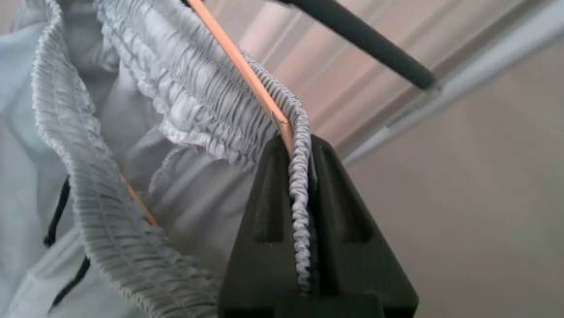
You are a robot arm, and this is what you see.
I'm checking: the spot at (309, 64) further than 300 cm from the camera?
No
Find which of the spot at (250, 47) and the spot at (385, 108) lies farther from the camera.
The spot at (385, 108)
Depth of the spot at (408, 217) from the viewer?
108.6 cm
the camera and the spot at (437, 46) less than 190 cm apart?
Yes
Calculate the distance from the spot at (408, 217) to the spot at (309, 64).
65.4 cm
Range to the spot at (380, 203)?
116.2 cm
Find the depth of the spot at (439, 38).
119.7 cm
